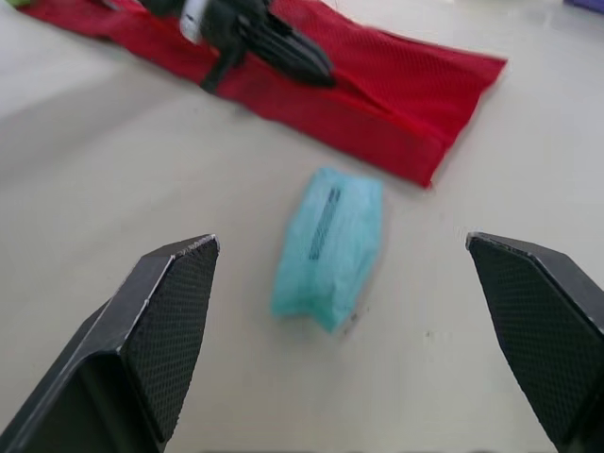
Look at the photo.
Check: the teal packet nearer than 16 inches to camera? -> Yes
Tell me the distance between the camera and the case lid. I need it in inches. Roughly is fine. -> Not in the image
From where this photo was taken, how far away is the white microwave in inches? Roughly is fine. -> No white microwave visible
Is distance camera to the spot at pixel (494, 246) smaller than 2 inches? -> No
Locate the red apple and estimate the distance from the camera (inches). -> No red apple visible
